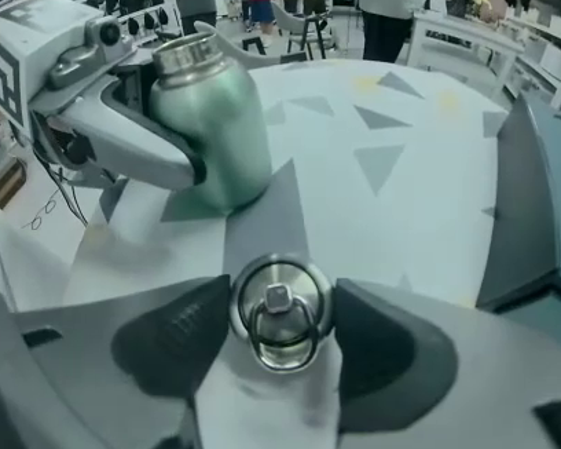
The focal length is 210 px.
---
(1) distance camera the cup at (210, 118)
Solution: 3.8 inches
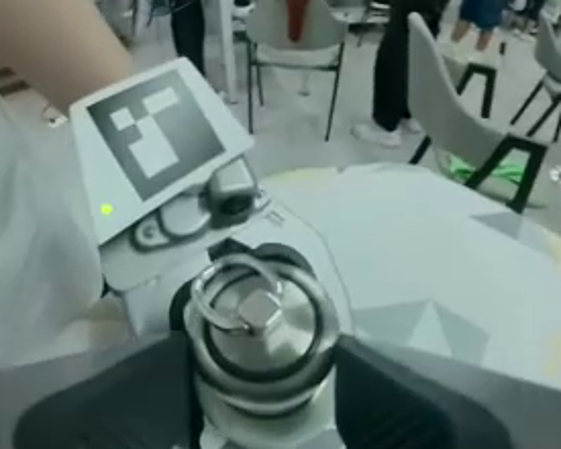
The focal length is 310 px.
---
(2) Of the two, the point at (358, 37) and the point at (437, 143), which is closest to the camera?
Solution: The point at (437, 143)
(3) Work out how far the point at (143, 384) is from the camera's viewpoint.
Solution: 3.5 inches
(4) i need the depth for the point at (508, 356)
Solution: 8.5 inches
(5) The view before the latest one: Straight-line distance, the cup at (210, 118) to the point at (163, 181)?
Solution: 1.7 inches
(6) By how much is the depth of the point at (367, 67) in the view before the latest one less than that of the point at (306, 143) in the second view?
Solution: 52.1 inches
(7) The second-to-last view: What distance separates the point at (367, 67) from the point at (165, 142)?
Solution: 15.2 inches
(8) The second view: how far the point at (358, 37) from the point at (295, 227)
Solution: 126.1 inches
